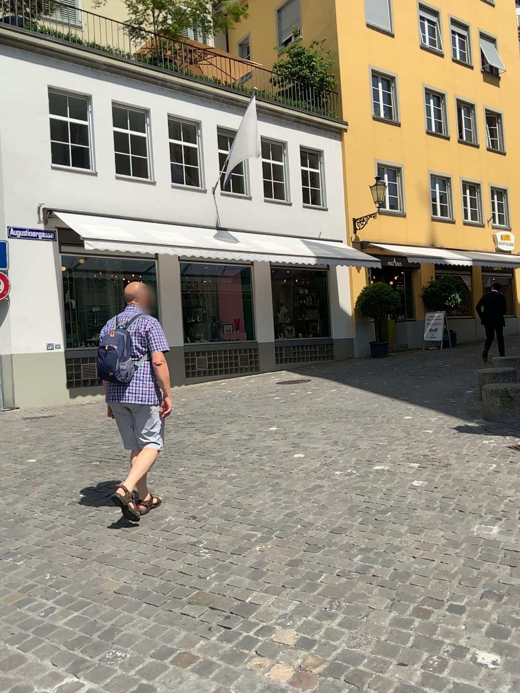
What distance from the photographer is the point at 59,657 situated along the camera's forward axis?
2391mm

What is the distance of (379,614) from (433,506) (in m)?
1.47

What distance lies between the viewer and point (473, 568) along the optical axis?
2977mm

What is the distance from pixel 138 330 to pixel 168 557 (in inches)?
59.1

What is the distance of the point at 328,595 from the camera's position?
2.76m

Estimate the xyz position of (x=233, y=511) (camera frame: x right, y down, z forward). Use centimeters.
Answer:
(-19, 115, 397)

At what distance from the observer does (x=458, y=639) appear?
2.36 meters

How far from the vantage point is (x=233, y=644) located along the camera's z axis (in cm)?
241

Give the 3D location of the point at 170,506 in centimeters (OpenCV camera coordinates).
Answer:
(-66, 118, 420)

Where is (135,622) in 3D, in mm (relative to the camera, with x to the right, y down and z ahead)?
(-569, 1259, 2613)

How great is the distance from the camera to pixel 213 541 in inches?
138

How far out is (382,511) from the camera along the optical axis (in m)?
3.81

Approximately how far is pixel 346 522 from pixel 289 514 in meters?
0.40

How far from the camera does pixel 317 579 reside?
2926 millimetres

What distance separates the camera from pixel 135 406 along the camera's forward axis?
4047 millimetres
